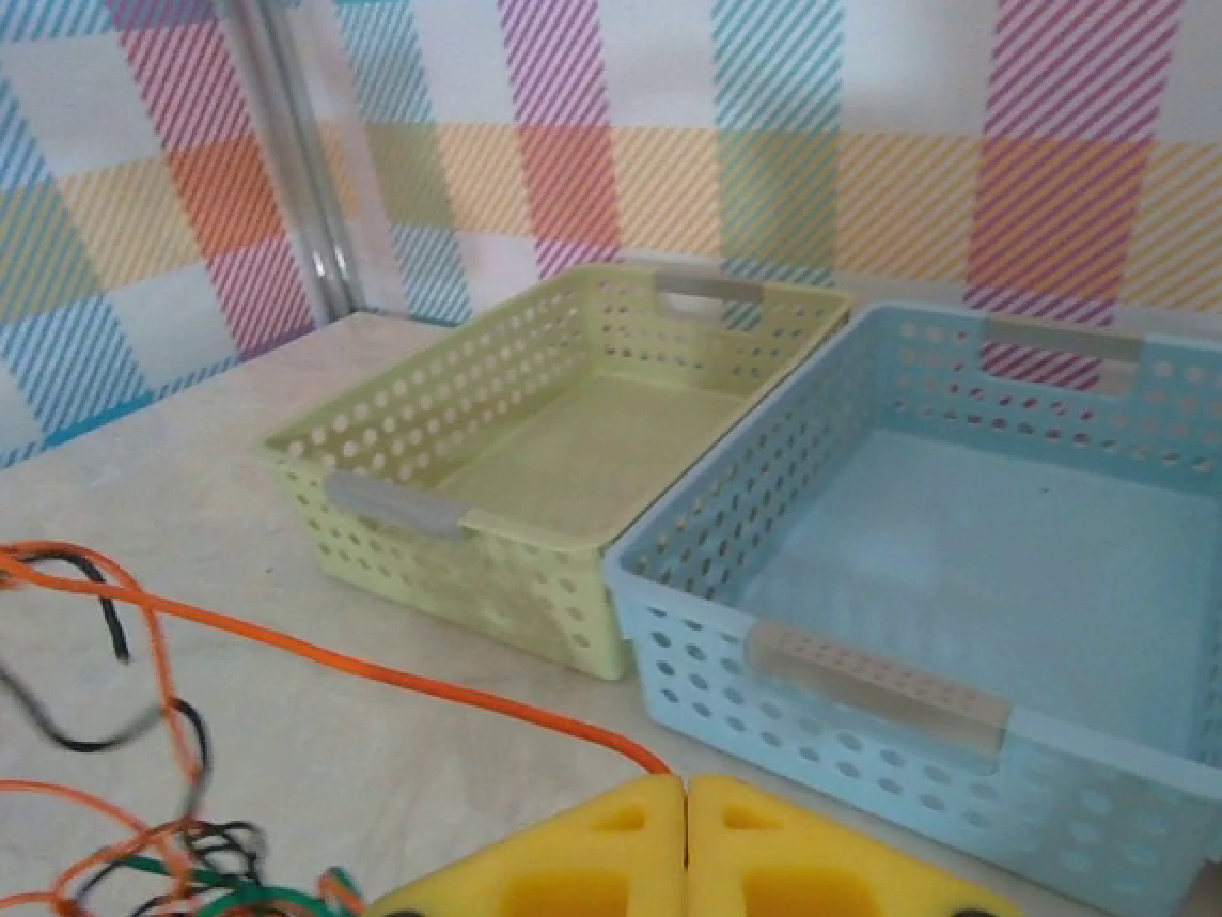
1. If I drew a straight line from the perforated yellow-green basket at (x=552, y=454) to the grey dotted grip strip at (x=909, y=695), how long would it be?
13.3 inches
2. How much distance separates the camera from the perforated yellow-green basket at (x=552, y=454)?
21.0 inches
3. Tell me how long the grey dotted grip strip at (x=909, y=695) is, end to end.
3.1 inches
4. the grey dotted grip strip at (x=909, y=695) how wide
0.6 inches
